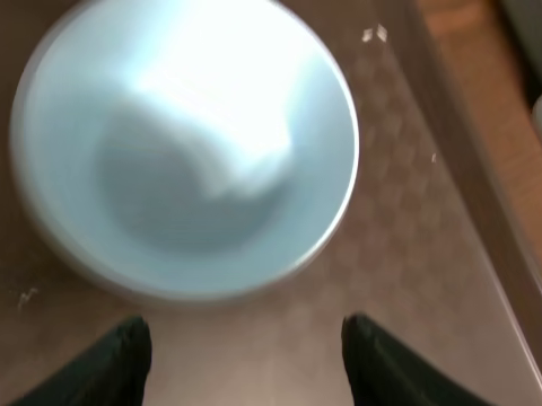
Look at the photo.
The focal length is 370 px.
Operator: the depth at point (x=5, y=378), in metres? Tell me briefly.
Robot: Point (x=5, y=378) lies at roughly 0.140 m from the camera.
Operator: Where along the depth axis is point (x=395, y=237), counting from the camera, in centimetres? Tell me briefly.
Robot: Point (x=395, y=237) sits 19.7 cm from the camera.
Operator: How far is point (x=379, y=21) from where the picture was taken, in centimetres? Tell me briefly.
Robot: The camera is separated from point (x=379, y=21) by 21.8 cm.
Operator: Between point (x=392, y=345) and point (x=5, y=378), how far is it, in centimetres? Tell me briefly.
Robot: The segment joining point (x=5, y=378) and point (x=392, y=345) has a length of 15.4 cm.
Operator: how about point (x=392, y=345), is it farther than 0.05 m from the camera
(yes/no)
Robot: yes
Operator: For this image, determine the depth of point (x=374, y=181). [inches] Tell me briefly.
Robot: Point (x=374, y=181) appears at a camera distance of 7.9 in.
